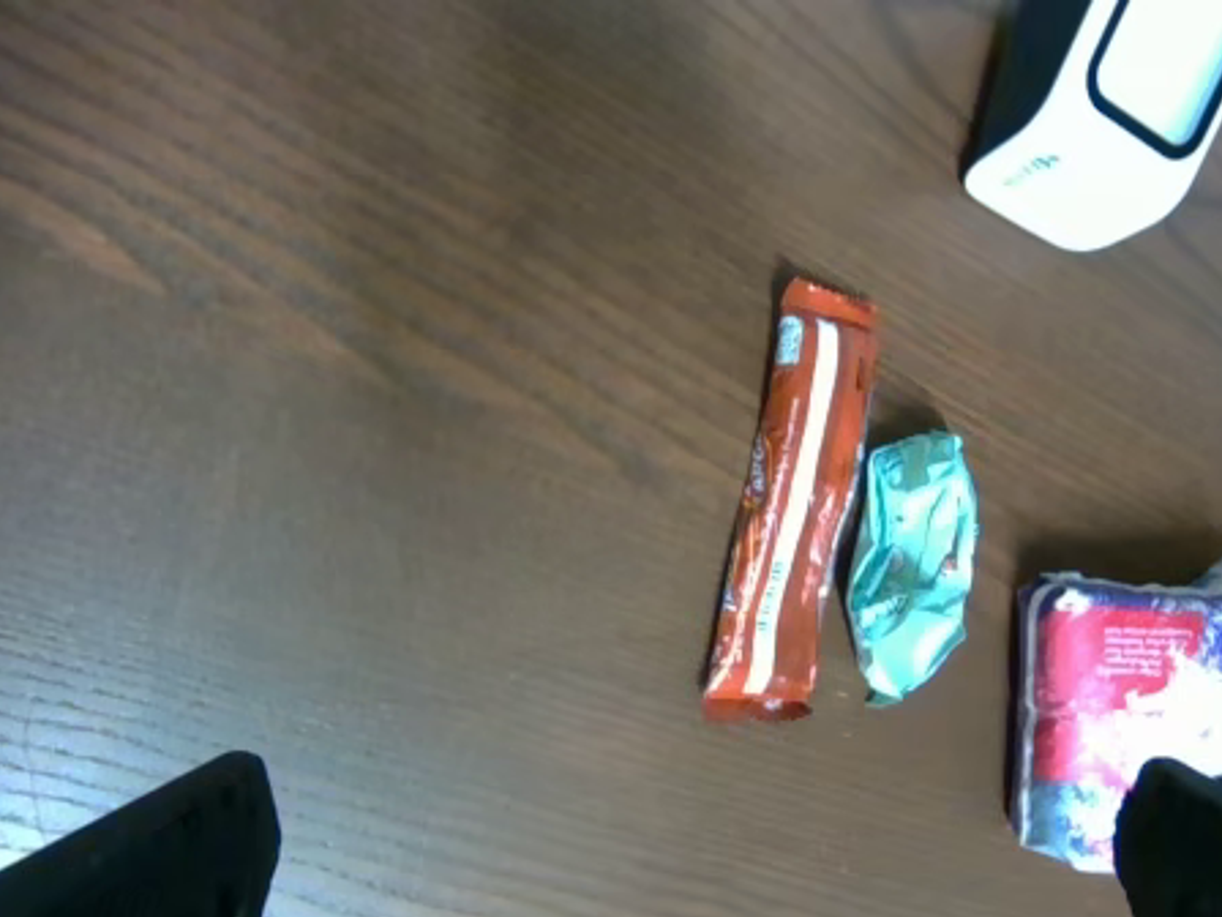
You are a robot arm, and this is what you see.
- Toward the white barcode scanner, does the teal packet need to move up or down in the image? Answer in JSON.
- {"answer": "up"}
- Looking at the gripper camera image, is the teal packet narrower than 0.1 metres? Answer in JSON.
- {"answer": true}
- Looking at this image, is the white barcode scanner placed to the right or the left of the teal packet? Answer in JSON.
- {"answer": "right"}
